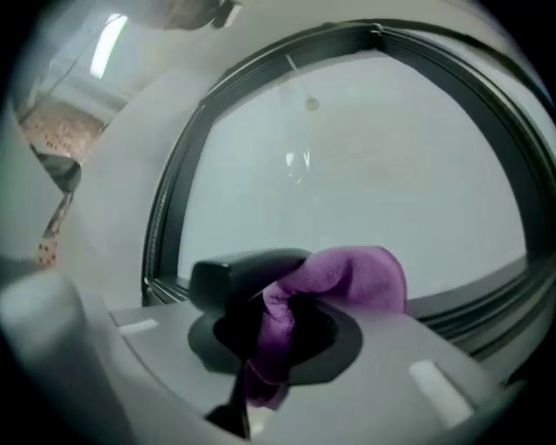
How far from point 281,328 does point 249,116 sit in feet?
1.75

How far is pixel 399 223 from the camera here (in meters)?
0.14

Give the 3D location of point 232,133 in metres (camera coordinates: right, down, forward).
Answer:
(-0.160, -0.304, 0.389)

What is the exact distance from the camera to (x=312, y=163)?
223mm

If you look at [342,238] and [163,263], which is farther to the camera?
[163,263]

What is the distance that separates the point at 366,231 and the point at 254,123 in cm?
41.4

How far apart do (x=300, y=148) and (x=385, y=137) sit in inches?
6.43

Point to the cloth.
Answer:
(347, 273)

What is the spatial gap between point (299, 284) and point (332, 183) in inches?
6.57

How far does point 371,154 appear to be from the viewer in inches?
7.02

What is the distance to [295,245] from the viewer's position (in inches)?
7.78

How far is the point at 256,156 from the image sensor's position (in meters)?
0.29

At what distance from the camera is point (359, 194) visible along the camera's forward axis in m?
0.17

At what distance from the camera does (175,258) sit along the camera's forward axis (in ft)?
1.10

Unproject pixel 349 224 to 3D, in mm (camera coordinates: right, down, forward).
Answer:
(100, 5, 172)

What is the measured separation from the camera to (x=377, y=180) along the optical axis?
166mm

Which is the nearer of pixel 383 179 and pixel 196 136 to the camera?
pixel 383 179
